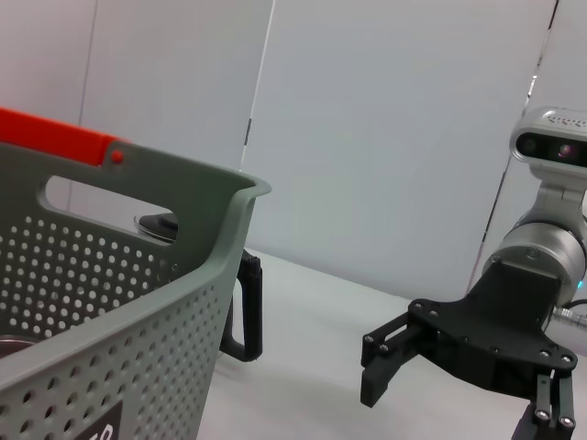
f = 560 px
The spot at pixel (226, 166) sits 86.6 centimeters from the camera.
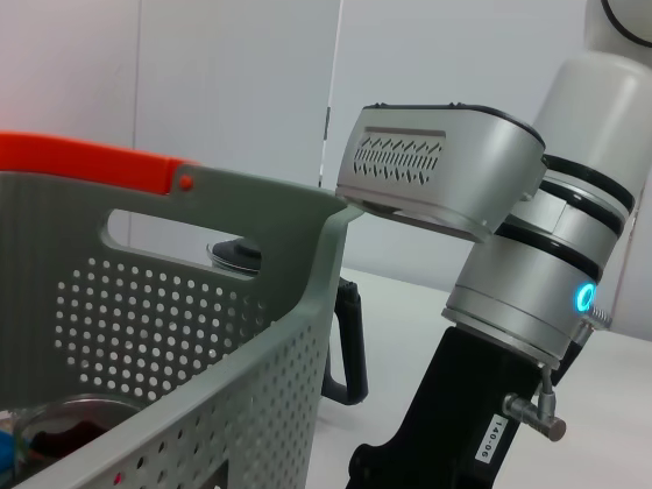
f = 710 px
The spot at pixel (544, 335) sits 28.5 centimeters from the camera.
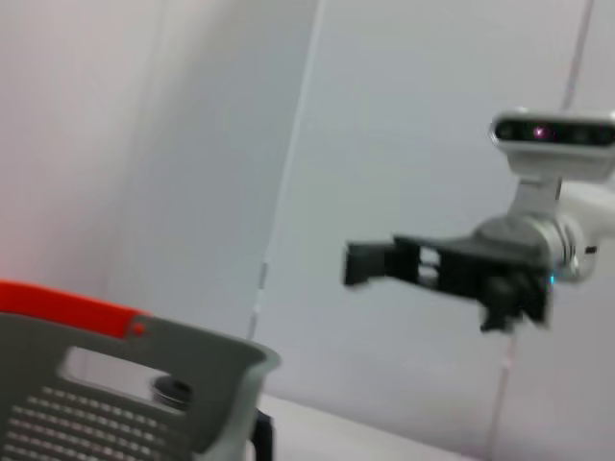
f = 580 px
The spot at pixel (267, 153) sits 88.9 centimeters from the camera.
